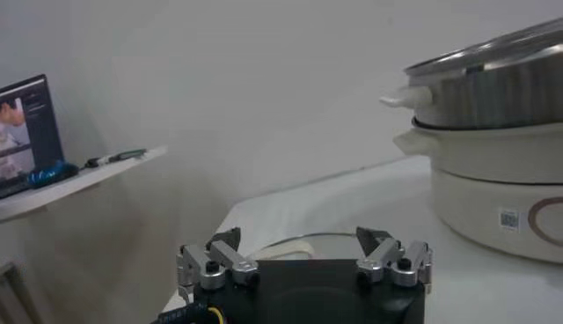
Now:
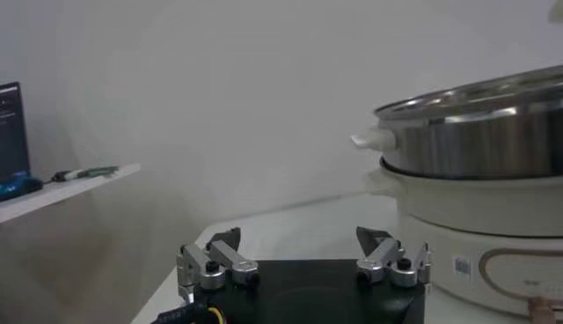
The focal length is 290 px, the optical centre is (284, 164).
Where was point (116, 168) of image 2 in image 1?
[145, 151]
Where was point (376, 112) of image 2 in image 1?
[406, 70]
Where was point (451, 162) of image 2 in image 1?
[496, 110]
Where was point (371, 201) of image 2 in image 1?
[399, 169]
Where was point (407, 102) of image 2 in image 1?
[441, 59]
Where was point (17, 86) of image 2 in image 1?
[43, 79]
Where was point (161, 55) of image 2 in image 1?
[177, 36]
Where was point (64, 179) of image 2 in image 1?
[97, 164]
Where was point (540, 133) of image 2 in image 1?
out of view
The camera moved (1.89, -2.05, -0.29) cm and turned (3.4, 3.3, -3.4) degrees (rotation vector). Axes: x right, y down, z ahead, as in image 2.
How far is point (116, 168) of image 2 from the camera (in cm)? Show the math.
Same point in image 1: (145, 151)
Lens distortion: small
Corrected for the turn = (145, 151) rotated by (-3.4, -3.3, 3.4) degrees = (125, 159)
Parallax in x = 125 - 116 = 9 px, too small to triangulate
Depth by eye: about 59.8 cm
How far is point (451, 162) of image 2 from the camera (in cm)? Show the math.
Same point in image 1: (496, 110)
Lens distortion: small
Corrected for the turn = (496, 110) rotated by (-3.4, -3.3, 3.4) degrees = (472, 141)
Parallax in x = 472 - 451 = 21 px
Pixels from centre = 472 - 284 = 188 px
Depth = (focal length * move right - pixels from centre * move ahead) / parallax = (290 * 1.89 - 188 * (-0.29)) / 21 = (548.1 - (-54.52)) / 21 = 602.62 / 21 = 28.7 cm
